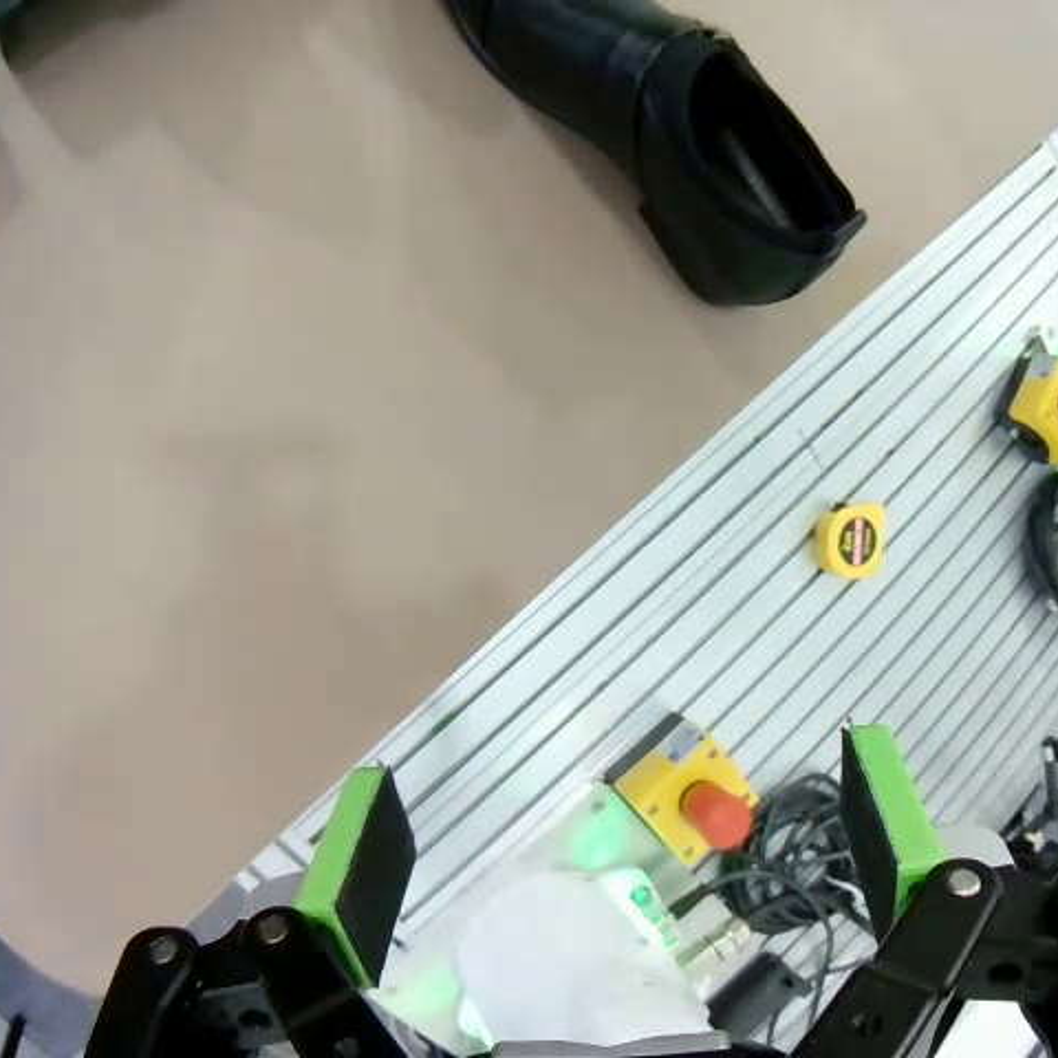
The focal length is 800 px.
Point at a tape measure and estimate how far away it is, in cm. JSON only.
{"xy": [851, 530], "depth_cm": 61.5}
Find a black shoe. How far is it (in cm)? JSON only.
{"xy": [748, 210], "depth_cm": 32.4}
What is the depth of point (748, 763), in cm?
62.7
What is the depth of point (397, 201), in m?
0.344
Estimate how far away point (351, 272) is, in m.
0.340
